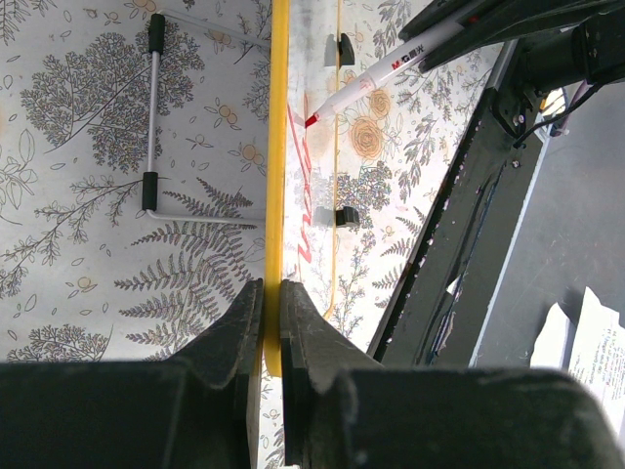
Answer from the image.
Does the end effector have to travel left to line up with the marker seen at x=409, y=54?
No.

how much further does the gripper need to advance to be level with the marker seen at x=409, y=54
Close to 0.093 m.

